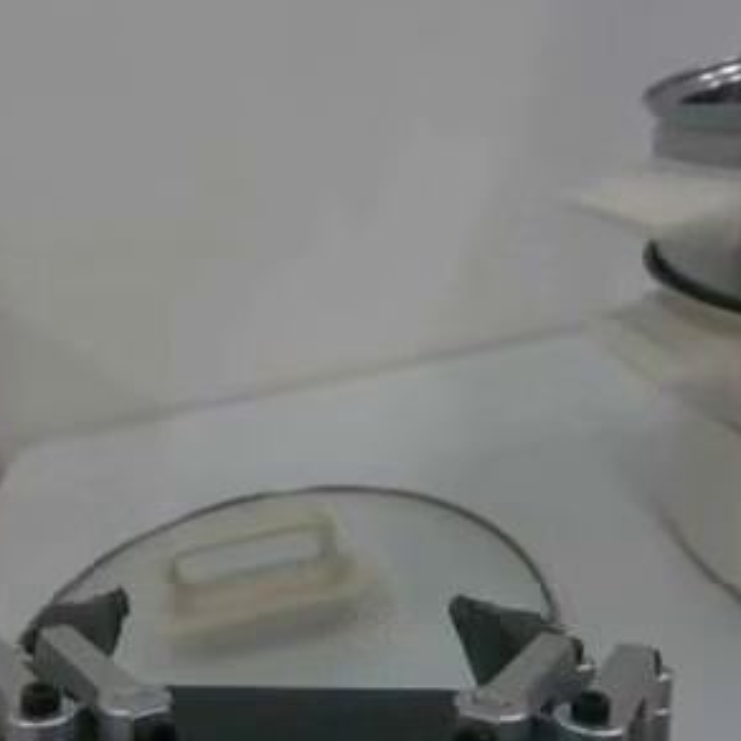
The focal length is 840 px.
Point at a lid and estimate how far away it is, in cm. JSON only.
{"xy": [293, 587], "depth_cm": 40.0}
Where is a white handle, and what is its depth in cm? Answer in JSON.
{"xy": [688, 204], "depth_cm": 28.3}
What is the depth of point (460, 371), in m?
0.662
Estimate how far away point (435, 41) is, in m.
0.614
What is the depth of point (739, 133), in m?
0.280
